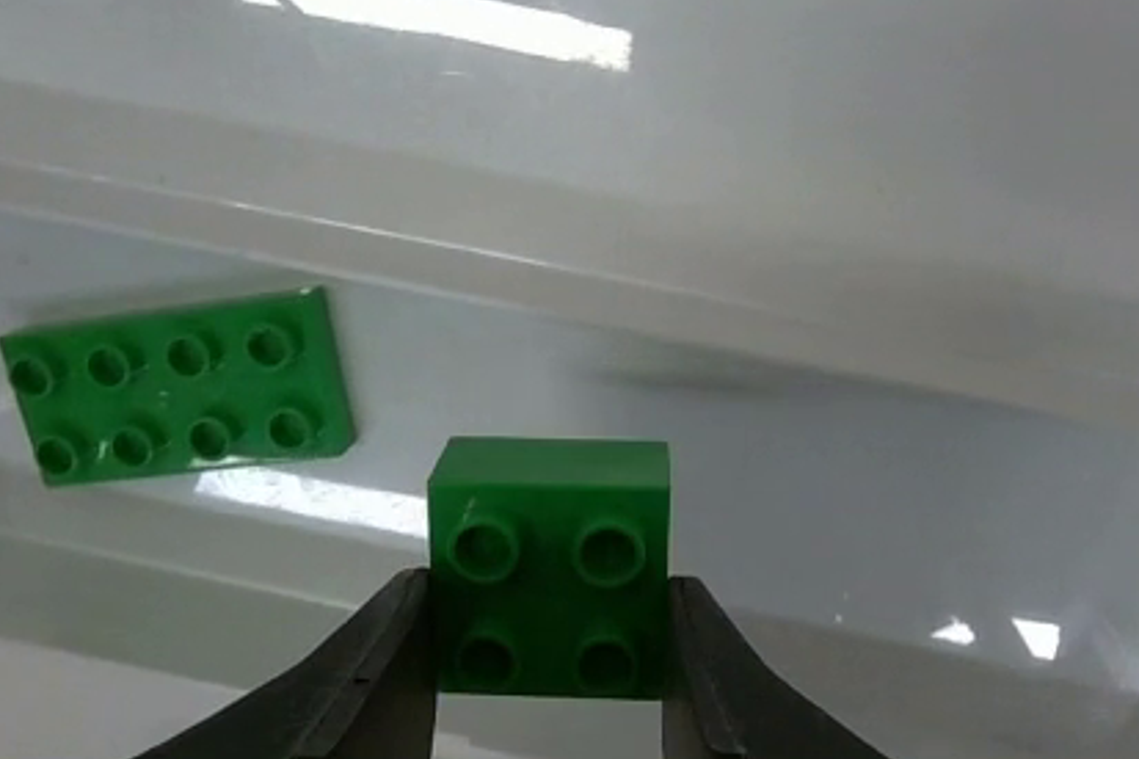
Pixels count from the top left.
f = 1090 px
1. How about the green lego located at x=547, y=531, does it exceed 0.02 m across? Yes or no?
Yes
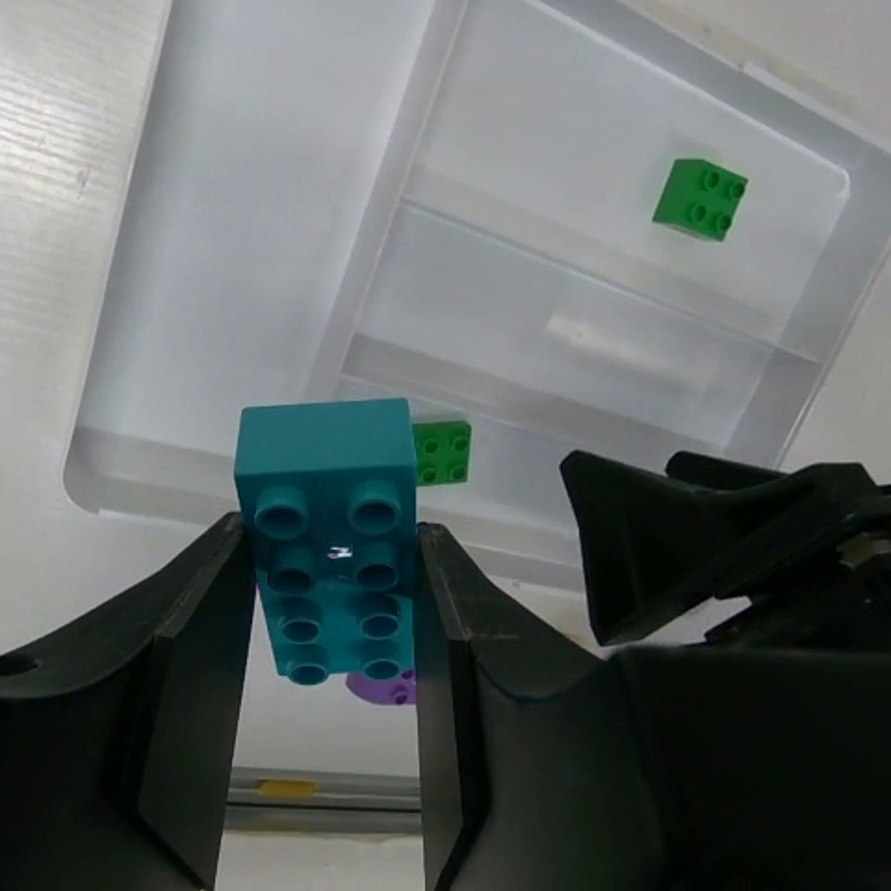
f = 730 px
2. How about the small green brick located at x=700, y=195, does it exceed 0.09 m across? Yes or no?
No
